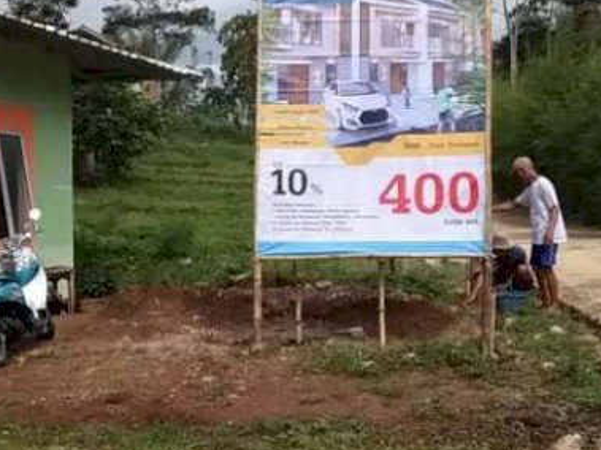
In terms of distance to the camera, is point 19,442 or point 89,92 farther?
point 89,92

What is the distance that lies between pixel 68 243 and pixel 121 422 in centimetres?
613

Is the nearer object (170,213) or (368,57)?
(368,57)

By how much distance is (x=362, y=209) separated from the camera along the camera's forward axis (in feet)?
31.8

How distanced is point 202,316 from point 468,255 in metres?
3.59

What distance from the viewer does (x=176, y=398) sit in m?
8.16

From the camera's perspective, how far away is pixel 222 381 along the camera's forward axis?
8.73 m

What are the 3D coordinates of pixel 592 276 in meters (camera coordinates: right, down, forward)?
(4.23, 0.74, 17.59)

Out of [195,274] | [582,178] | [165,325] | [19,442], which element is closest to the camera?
[19,442]

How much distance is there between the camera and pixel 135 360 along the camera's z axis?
960 centimetres

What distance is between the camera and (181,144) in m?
52.5

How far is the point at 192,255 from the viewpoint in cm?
1748

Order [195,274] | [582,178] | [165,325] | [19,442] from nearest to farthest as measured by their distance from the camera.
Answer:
1. [19,442]
2. [165,325]
3. [195,274]
4. [582,178]

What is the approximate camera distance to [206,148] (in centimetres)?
5327

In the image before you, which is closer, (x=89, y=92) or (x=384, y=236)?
(x=384, y=236)

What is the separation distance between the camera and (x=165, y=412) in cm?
774

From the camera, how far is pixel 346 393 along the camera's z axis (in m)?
8.25

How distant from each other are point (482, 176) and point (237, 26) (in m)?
49.1

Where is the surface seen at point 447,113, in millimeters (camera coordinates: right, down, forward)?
(1182, -904, 9591)

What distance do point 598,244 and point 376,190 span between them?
53.9ft

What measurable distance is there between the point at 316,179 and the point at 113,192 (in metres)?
24.9

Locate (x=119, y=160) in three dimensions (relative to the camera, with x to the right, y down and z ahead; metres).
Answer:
(-5.55, -1.97, 35.86)

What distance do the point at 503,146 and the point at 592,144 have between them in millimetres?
8441
